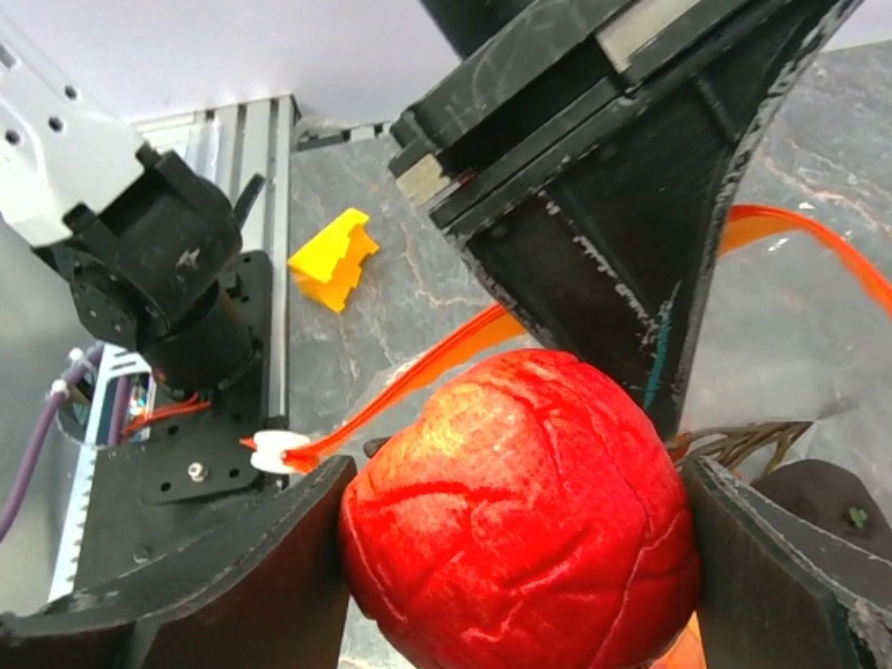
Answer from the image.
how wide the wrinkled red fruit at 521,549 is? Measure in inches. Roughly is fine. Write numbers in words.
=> Two inches.
